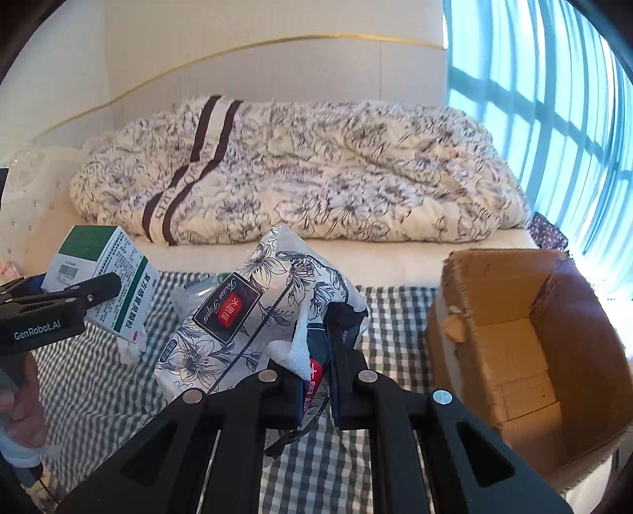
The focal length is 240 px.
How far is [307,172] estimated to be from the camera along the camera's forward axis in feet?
1.97

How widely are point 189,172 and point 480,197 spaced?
2.643ft

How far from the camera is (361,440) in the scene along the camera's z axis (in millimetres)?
222

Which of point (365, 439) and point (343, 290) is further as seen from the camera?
point (365, 439)

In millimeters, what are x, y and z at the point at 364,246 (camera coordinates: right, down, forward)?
(98, -39, 488)

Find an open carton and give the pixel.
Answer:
(526,356)

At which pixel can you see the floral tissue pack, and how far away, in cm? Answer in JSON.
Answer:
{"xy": [253, 316], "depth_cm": 10.9}

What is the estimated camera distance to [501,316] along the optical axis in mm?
288

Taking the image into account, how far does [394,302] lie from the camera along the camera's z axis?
0.37 meters

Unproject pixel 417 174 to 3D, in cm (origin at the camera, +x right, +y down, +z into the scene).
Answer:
(23.8, -21.3, 51.1)

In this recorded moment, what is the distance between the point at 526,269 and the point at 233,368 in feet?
1.10

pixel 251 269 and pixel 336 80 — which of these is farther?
pixel 336 80

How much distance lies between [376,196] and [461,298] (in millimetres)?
350

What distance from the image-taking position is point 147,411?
0.24m

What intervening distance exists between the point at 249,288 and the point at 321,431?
8.72 inches

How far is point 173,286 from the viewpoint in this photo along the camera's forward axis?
1.432ft

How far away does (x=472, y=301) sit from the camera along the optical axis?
0.27m

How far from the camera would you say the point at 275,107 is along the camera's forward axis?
0.81m

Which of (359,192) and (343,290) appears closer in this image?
(343,290)
